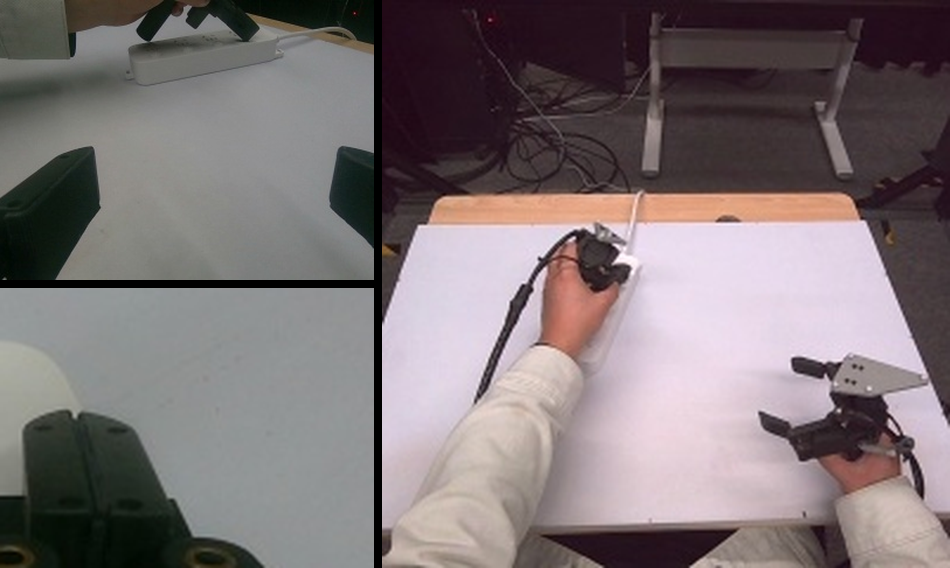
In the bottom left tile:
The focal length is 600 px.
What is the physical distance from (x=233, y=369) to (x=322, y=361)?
0.024 metres

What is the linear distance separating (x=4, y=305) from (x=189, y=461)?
0.071 meters

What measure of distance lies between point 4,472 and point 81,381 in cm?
5.6

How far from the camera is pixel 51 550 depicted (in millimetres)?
74

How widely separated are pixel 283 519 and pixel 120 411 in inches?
1.91

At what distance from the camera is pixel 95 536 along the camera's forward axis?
0.080 m

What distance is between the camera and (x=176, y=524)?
0.089 metres

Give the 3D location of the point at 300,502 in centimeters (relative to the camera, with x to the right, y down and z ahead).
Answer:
(2.6, 1.8, 15.4)

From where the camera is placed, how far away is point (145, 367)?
0.168 meters

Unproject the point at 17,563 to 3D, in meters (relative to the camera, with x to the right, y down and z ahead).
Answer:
(-0.021, 0.017, 0.072)

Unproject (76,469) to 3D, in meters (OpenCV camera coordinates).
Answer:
(-0.017, 0.006, 0.090)

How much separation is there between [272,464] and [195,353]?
0.038 meters

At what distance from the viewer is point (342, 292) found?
0.193 meters

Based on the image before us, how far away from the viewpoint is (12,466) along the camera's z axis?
111 millimetres

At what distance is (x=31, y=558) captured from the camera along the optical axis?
72 millimetres

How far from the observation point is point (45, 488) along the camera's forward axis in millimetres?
84

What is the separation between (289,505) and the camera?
0.154 metres

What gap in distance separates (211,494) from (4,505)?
70 mm
